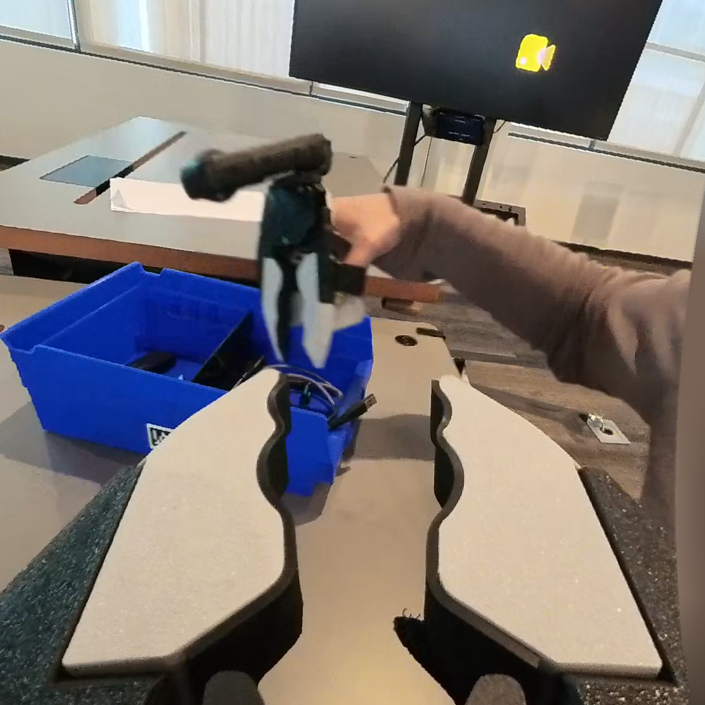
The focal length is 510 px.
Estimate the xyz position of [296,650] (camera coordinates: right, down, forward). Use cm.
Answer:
(-3.8, 20.4, 32.5)

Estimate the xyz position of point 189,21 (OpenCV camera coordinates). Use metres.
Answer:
(-1.057, -2.135, 3.676)

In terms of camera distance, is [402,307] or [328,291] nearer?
[328,291]

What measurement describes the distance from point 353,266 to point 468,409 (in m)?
0.336

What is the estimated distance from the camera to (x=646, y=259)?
179.35 inches

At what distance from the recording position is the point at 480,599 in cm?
6.5

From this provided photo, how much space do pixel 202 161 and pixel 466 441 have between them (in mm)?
338

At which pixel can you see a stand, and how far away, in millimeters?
(409, 146), 2808 millimeters

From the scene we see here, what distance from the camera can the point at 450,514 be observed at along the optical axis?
7.9 cm

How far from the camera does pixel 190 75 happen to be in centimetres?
372.5

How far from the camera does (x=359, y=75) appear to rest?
256.9cm

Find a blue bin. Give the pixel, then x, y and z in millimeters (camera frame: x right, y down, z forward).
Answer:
(100, 387), at (-210, 32, 431)

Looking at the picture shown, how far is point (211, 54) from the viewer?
3762mm

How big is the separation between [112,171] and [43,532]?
2.984ft

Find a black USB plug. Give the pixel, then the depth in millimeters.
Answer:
(361, 406), 477 millimeters

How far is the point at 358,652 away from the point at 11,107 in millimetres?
4454

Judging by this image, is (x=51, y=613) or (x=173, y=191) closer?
(x=51, y=613)

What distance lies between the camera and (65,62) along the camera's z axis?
3627 mm

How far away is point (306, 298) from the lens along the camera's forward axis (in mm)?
430

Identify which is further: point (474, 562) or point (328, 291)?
point (328, 291)
